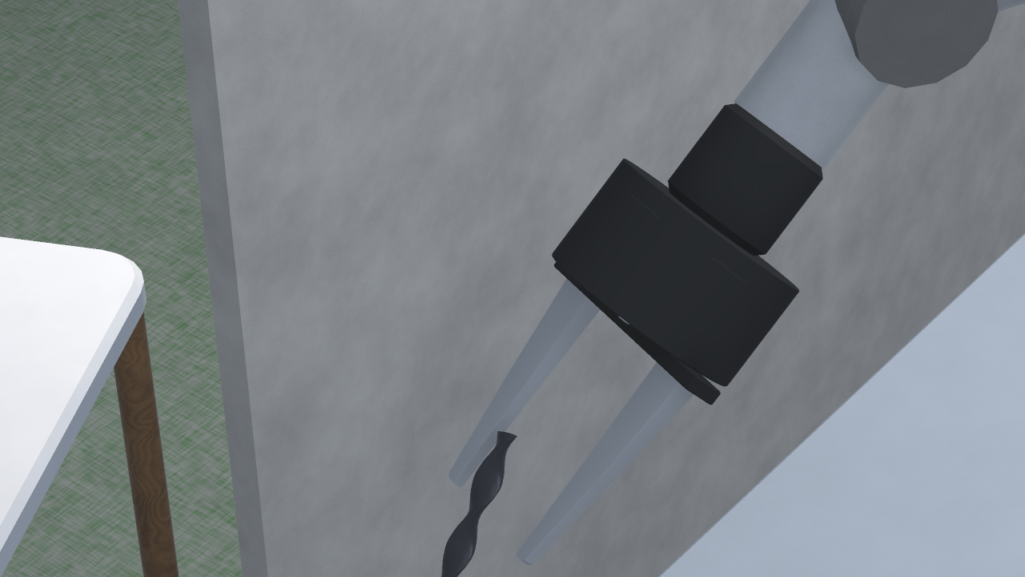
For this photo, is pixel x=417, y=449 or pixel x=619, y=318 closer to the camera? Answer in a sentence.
It's pixel x=619, y=318.
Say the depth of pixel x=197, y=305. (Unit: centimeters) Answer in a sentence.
That's 273 cm.
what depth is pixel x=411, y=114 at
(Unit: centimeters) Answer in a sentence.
It's about 143 cm away.
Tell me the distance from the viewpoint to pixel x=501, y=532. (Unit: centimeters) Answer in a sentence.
It's 168 cm away.
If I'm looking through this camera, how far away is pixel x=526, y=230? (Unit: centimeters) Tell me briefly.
About 157 cm.
